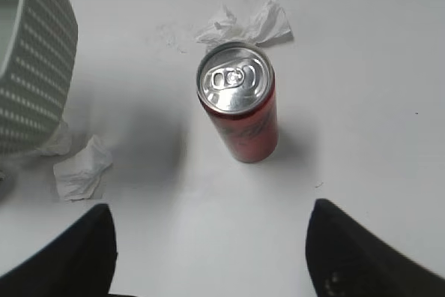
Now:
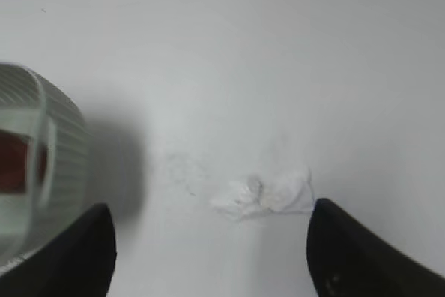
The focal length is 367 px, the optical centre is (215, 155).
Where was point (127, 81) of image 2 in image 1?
out of view
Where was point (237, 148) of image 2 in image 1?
[216, 8]
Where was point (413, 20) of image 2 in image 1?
out of view
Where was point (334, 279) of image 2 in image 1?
on the gripper
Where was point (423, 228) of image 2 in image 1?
[397, 31]
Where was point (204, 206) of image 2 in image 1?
[193, 59]
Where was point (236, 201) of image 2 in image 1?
[216, 25]
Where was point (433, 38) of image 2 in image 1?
out of view
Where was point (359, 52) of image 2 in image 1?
out of view
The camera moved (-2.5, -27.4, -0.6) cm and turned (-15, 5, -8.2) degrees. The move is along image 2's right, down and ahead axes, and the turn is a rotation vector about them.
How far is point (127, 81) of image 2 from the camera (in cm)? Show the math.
Same point in image 1: out of view, so can't triangulate
Estimated depth ≈ 39.4 cm
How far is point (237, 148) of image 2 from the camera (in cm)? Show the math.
Same point in image 1: (216, 8)
Lens distortion: small
Without the rotation = (216, 8) rotated by (15, -5, 8.2) degrees = (213, -120)
Parallax in y = -120 - 148 = -268 px
Pixels from centre = -120 - 155 = -275 px
Depth = (focal length · move down - pixels from centre · move ahead) / parallax = (367 · (-27.4) - (-275) · (-0.6)) / (-268) = (-10055.8 - 165) / (-268) = -10220.8 / (-268) = 38.1 cm
